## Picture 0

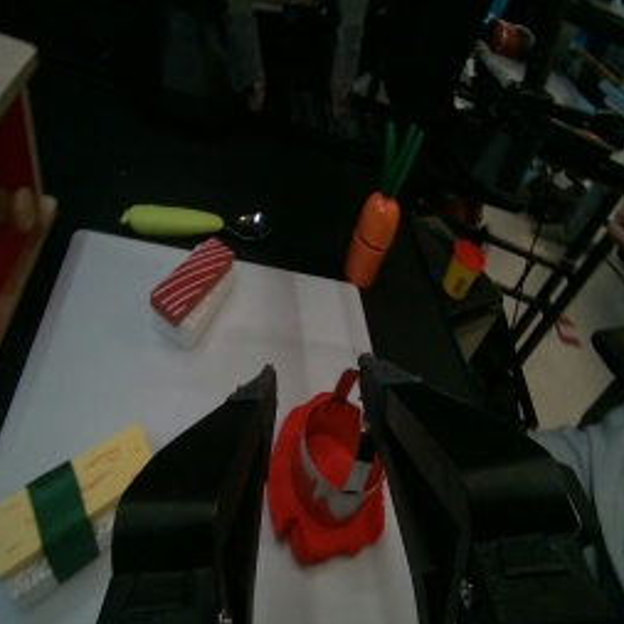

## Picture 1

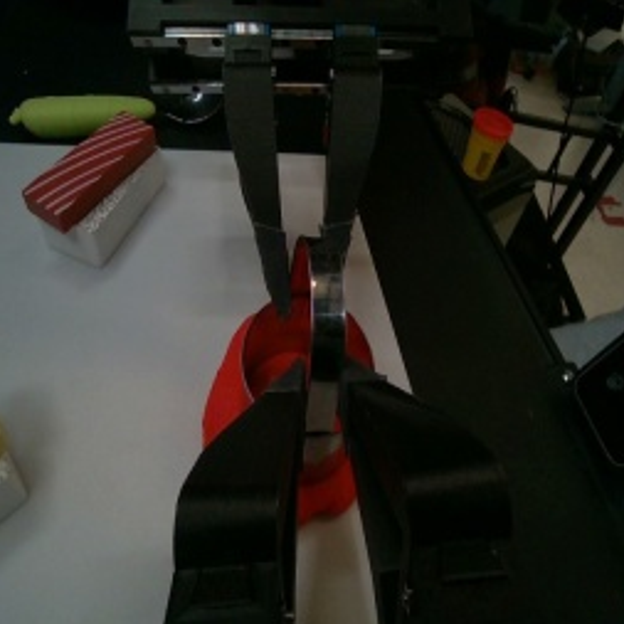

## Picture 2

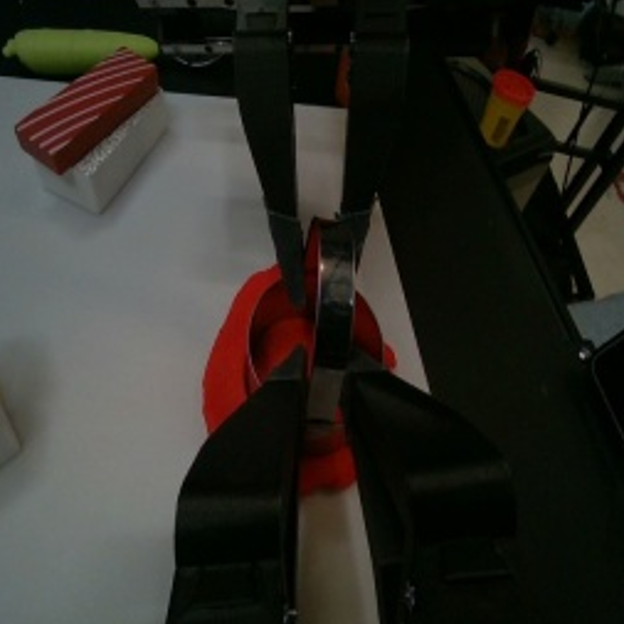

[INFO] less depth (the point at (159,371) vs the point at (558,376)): point at (159,371)
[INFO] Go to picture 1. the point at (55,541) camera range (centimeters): 15
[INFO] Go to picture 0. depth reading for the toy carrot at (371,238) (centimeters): 39
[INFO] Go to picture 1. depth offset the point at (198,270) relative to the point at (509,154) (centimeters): -48
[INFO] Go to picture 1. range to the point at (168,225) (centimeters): 25
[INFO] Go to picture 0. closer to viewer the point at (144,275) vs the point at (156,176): point at (144,275)
